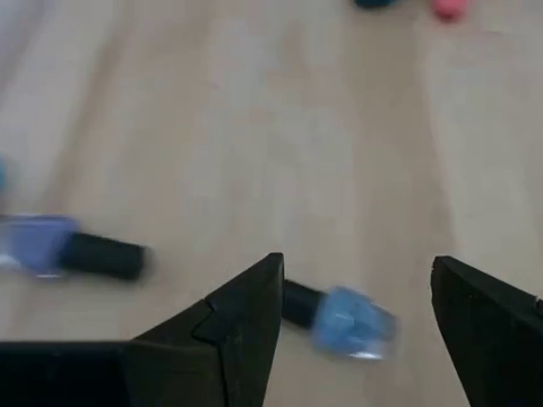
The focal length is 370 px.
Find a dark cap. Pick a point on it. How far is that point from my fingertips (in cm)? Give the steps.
Where the fingertips would meet: at (354, 269), depth ≈ 10.9 cm
Dark cap: at (97, 254), depth ≈ 14.7 cm
Forward = object depth - fingertip depth = 14.7 - 10.9 = 3.8 cm
Right of the fingertips ≈ -10.0 cm
Down from the fingertips ≈ 0.1 cm
Distance = √(forward² + right² + down²) = √(3.8² + (-10.0)² + 0.1²) = 10.7 cm
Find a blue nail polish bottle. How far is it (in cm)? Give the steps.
Position in the image: (352, 326)
Opposite edges: (330, 351), (344, 287)
Span in the image = √((344 - 330)² + (351 - 287)²) = 66 px
Real span ≈ 2.5 cm
Distance = focal length · real span / span in the image = 370 · 2.5 / 66 = 14.0 cm
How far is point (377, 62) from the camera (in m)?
0.23
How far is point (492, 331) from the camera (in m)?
0.07
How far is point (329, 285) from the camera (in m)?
0.16
